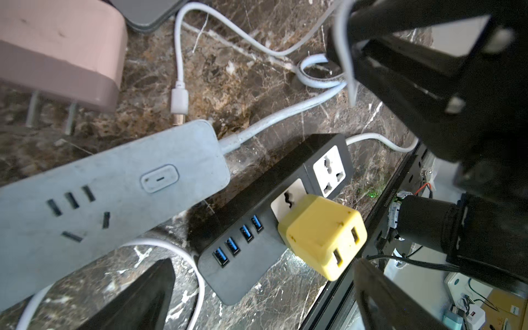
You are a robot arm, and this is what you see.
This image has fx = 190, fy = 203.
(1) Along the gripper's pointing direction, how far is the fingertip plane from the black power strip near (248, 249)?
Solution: roughly 1.1 inches
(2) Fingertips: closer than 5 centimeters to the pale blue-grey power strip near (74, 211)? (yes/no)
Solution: no
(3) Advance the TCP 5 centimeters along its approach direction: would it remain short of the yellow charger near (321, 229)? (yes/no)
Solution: no
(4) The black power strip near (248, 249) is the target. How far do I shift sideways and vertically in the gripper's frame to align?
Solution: left by 0.4 inches, down by 0.8 inches
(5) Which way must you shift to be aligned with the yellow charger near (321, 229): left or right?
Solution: right
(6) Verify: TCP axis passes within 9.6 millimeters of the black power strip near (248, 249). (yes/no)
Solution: no
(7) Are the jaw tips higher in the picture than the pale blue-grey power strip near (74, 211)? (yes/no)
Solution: no
